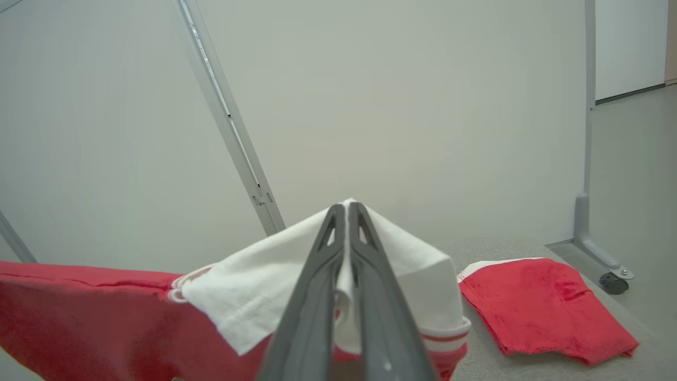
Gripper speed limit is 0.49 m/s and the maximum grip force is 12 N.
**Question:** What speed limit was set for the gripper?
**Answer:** 0.49 m/s

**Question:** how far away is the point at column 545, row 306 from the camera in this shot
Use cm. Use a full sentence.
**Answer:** From the look of it, the point at column 545, row 306 is 31.6 centimetres from the camera.

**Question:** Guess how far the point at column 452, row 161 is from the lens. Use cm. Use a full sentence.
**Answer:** The distance from the camera to the point at column 452, row 161 comes out to 76.9 centimetres.

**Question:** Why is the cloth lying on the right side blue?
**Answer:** It isn't blue; the cloth on the right is red with a white edge.

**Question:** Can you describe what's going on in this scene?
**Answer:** A gripper with dark grey fingers is pinching a piece of red and white fabric, which drapes out to both sides. Another red piece of cloth with a white edge lies on a grey surface to the right. Pale panels with grey metal frames stand behind them.

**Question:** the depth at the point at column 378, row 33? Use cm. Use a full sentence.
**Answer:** The point at column 378, row 33 has a depth from the camera of 67.4 centimetres.

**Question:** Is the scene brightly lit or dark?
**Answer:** It's evenly and fairly brightly lit, with no harsh shadows.

